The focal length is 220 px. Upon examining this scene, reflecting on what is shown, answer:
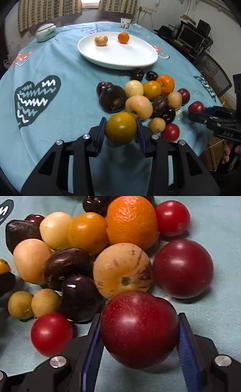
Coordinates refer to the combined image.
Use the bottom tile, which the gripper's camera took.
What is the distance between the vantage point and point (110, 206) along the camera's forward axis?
6.49 inches

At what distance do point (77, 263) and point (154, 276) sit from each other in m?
0.059

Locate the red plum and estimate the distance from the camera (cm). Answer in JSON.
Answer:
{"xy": [140, 329], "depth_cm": 9.6}

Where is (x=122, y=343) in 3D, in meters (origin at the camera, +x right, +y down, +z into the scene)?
(0.000, 0.023, 0.098)

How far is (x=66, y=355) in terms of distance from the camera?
0.088m

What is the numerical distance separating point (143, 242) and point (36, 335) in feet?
0.341

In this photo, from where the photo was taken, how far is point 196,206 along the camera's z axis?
0.183m

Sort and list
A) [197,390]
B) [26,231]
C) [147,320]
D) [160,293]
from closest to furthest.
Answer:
[197,390], [147,320], [160,293], [26,231]

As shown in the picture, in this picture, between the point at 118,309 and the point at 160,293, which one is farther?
the point at 160,293

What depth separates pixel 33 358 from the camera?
16.8cm

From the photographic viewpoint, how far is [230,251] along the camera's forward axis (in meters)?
0.152

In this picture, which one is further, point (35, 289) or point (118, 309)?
point (35, 289)

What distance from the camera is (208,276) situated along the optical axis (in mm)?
131

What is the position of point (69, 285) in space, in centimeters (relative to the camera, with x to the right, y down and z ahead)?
(-3.7, -0.6, 15.6)

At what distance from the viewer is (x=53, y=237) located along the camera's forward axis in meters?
0.193

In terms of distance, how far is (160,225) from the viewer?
0.165m

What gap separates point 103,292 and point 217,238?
100mm

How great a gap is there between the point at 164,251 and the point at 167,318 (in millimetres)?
54
